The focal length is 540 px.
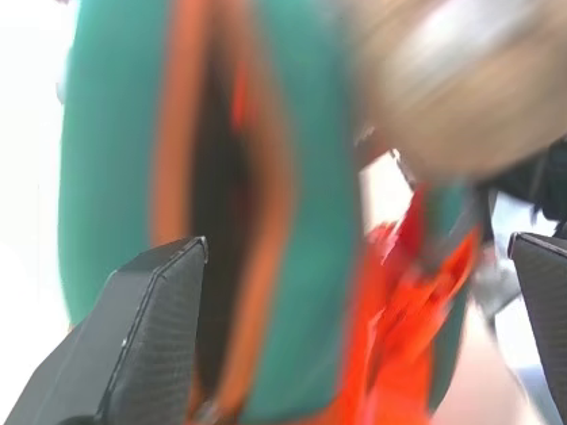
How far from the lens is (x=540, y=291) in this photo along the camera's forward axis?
0.09 metres

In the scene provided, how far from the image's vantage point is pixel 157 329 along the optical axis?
2.86 inches

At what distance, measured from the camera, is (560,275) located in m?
0.08

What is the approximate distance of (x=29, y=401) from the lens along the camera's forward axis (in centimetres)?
6.0

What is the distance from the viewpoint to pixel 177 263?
83 mm

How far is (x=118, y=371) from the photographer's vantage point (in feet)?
0.20
